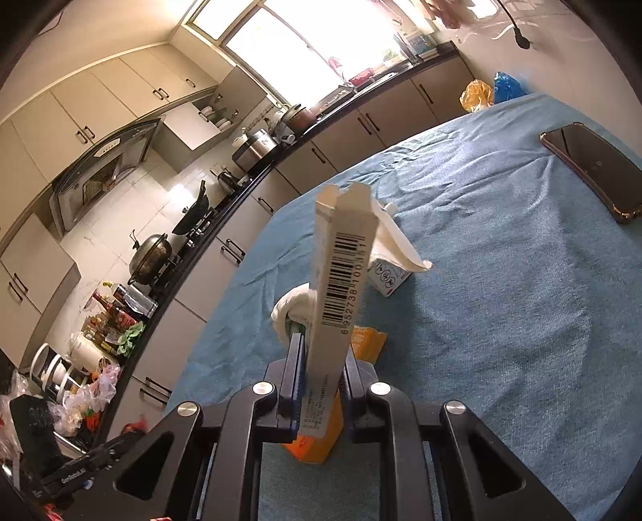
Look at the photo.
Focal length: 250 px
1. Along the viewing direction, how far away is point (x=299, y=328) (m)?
Approx. 0.193 meters
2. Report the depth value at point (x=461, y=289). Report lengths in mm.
Approx. 154 millimeters
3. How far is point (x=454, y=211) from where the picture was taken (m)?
Approx. 0.204 meters
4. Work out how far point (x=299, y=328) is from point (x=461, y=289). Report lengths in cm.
Approx. 12.7 centimeters
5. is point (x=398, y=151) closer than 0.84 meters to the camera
Yes
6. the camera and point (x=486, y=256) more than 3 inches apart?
Yes
